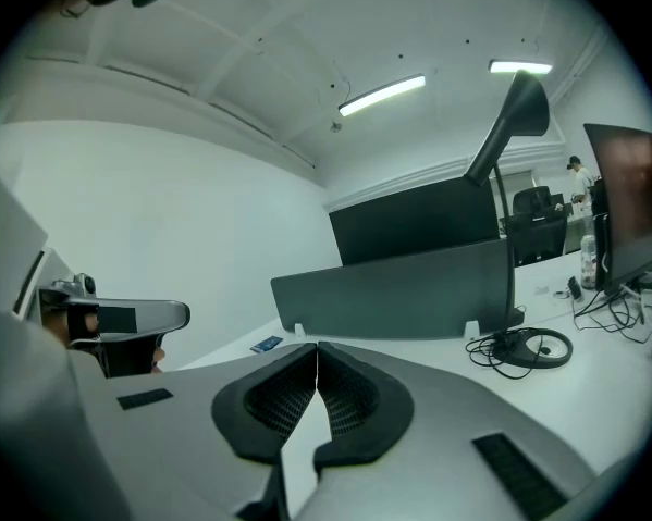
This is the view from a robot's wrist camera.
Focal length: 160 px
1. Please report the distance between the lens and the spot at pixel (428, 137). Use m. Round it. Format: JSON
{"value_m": 2.3}
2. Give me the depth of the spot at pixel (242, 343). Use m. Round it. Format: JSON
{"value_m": 0.6}
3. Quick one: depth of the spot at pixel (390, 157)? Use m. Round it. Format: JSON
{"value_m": 2.7}
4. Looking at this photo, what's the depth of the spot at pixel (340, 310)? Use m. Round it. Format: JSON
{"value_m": 0.5}
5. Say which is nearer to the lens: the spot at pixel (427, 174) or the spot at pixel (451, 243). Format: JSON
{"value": "spot at pixel (451, 243)"}
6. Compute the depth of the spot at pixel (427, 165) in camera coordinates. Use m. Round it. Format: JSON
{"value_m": 2.3}
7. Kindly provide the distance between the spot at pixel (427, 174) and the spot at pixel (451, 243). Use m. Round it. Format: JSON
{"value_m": 2.7}
